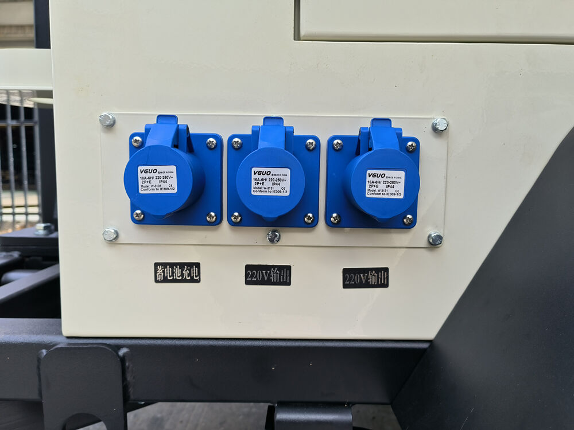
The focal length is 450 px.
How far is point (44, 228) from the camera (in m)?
0.672
